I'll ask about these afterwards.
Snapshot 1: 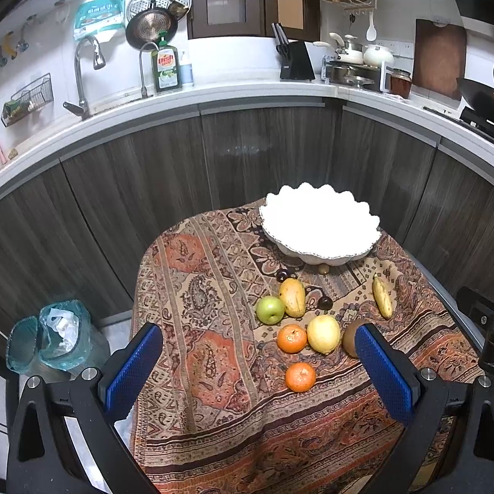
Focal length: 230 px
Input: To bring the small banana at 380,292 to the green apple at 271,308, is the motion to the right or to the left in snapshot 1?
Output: left
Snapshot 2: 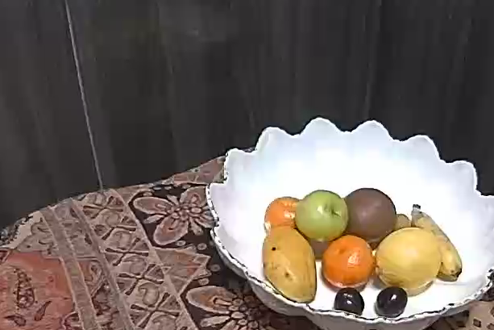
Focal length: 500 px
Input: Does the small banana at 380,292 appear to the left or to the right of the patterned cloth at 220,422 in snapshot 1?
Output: right
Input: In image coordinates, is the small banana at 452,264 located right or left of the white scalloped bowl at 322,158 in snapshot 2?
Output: right
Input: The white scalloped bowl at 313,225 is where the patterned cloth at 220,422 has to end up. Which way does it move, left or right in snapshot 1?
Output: right
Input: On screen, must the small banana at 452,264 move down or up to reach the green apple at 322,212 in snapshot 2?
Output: up
